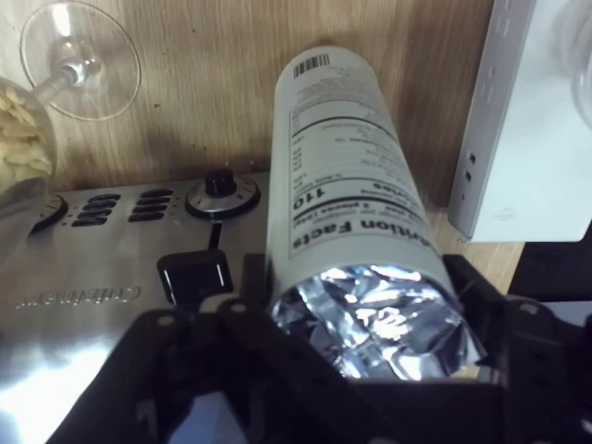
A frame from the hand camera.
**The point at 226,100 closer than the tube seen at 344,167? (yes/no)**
no

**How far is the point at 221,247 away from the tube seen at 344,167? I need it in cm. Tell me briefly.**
Straight line: 12.1 centimetres.

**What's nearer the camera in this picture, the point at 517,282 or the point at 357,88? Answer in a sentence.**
The point at 357,88 is closer to the camera.

